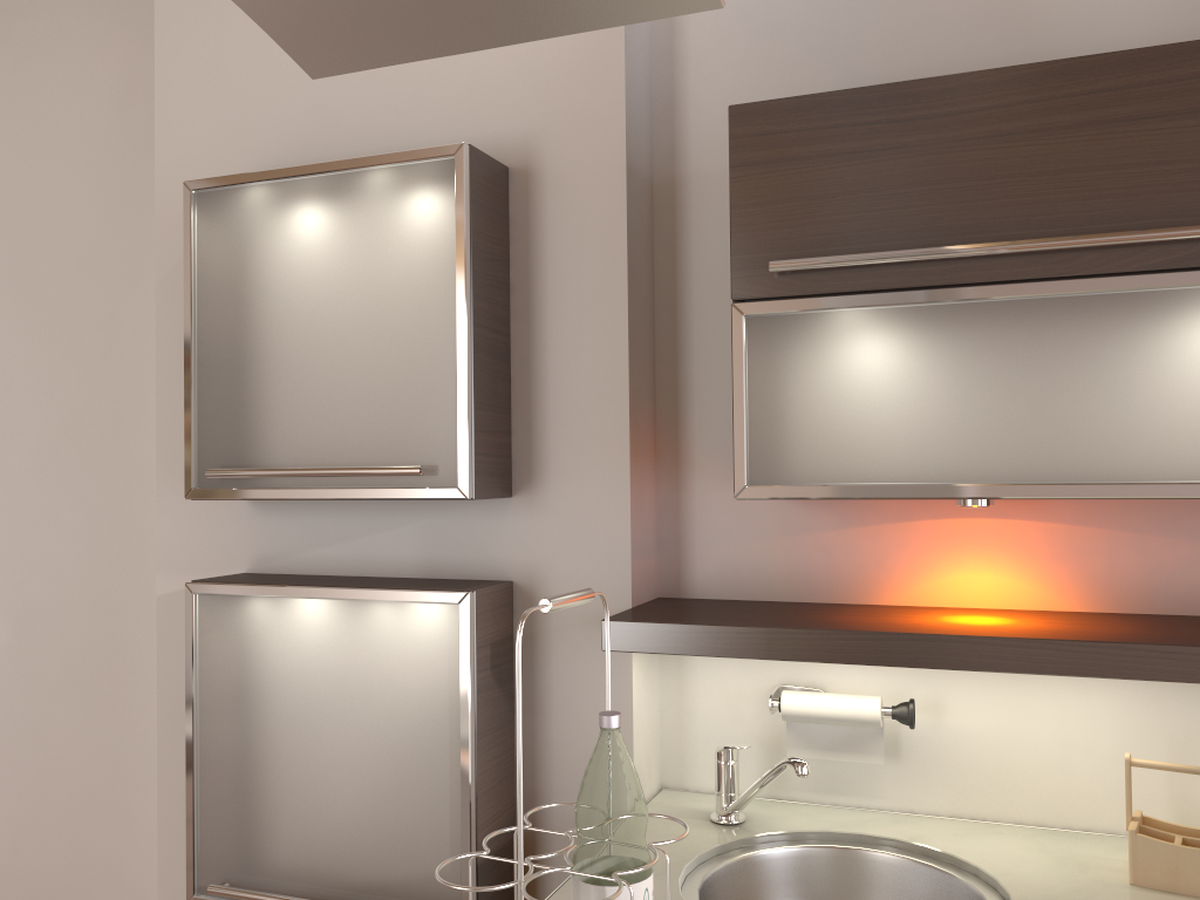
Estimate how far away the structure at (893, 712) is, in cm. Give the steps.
Endpoints: (770, 696), (915, 714)
Real size ≈ 24.9 cm
Size in pixels = sqrt((915 - 770)^2 + (714 - 696)^2) = 146 px
Focal length ≈ 1040 px
Depth = focal length * real size / size in pixels = 1040 * 24.9 / 146 = 177.4 cm
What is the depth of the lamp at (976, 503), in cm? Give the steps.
Endpoints: (956, 502), (992, 502)
Real size ≈ 5.6 cm
Size in pixels = 992 - 956 = 36 px
Depth = focal length * real size / size in pixels = 1040 * 5.6 / 36 = 161.8 cm
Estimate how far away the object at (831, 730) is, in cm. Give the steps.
Endpoints: (780, 715), (882, 721)
Real size ≈ 17.2 cm
Size in pixels = sqrt((882 - 780)^2 + (721 - 715)^2) = 102 px
Depth = focal length * real size / size in pixels = 1040 * 17.2 / 102 = 175.4 cm
